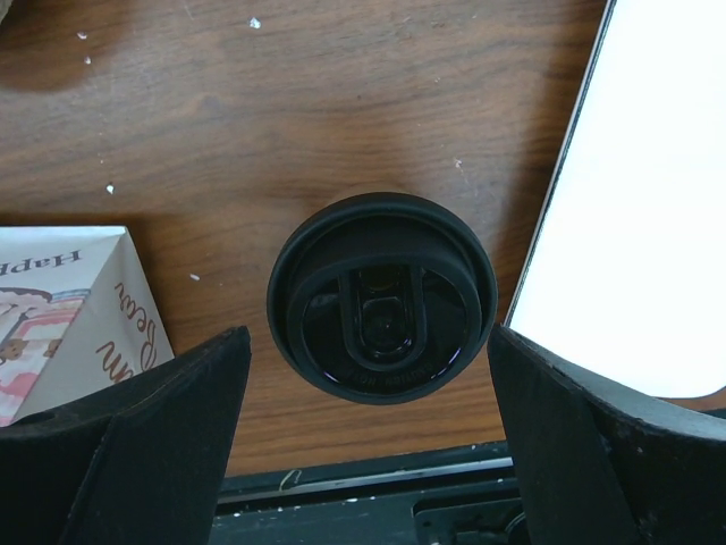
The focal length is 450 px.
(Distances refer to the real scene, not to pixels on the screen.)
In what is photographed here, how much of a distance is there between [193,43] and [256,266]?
0.118m

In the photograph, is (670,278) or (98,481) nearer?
(98,481)

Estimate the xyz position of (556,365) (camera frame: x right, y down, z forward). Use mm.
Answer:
(45, 21, 108)

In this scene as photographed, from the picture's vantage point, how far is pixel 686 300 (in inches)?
9.77

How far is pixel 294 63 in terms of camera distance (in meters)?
0.219

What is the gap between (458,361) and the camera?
0.171 meters

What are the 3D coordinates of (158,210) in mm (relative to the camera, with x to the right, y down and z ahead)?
(-119, -38, 246)

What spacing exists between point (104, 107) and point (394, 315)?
0.610ft

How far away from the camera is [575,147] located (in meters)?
0.211

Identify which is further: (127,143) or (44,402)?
(127,143)

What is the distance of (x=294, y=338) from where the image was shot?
16.3cm

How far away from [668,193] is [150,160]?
268 mm

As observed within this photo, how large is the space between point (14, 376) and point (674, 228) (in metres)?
0.307

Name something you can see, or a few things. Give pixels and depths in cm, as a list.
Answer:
- black lid (385, 298): 15.7 cm

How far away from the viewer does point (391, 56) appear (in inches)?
8.63

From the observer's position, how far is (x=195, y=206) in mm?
246

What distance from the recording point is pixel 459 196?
24.9 centimetres

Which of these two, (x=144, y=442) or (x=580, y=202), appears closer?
(x=144, y=442)
